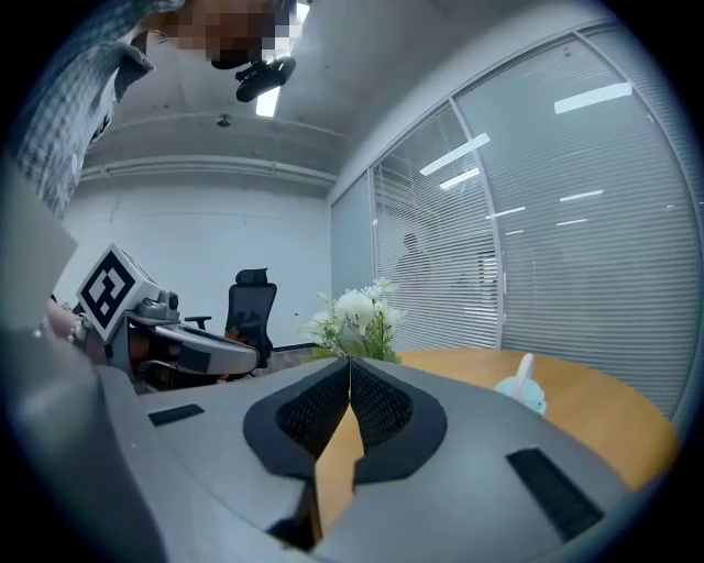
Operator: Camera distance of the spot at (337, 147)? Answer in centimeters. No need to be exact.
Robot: 226 cm
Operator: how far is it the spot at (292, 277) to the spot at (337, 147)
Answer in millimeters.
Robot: 2183 mm
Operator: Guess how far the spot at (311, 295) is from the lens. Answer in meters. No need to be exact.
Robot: 2.50 m
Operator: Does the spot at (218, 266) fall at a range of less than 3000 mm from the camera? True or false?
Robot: true
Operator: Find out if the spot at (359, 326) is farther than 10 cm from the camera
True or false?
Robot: true
